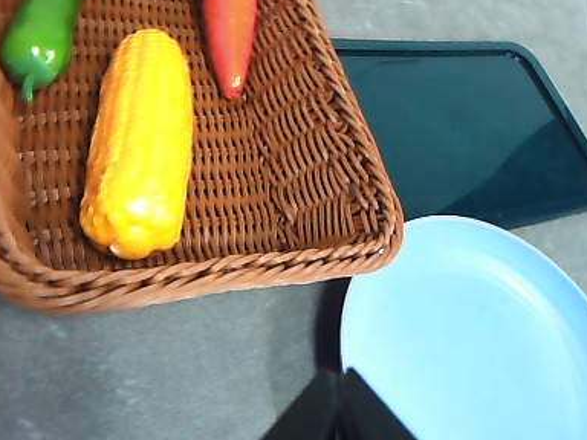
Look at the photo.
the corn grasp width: 46 millimeters
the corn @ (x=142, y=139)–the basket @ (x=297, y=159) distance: 99 millimeters
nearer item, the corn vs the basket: the corn
